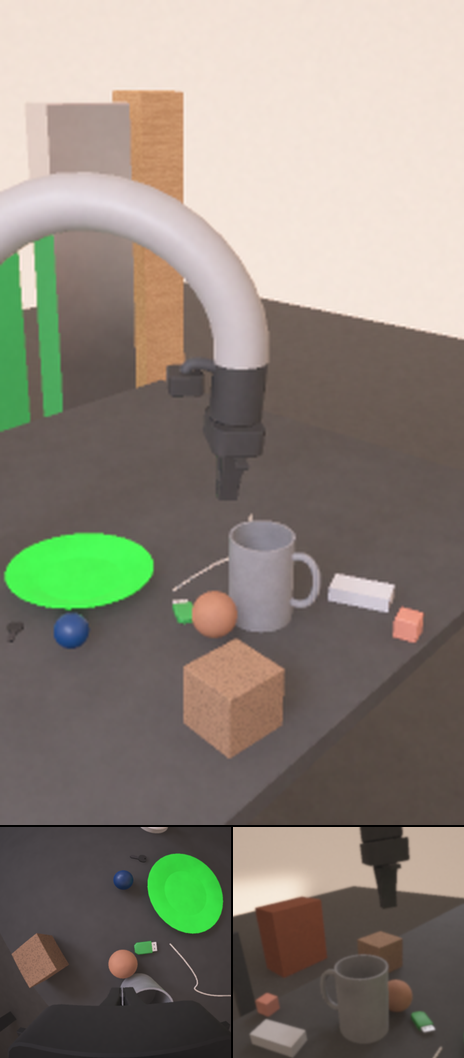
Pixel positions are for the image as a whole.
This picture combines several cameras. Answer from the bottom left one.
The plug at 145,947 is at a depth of 0.32 m.
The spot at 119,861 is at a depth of 0.33 m.
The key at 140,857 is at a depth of 0.33 m.
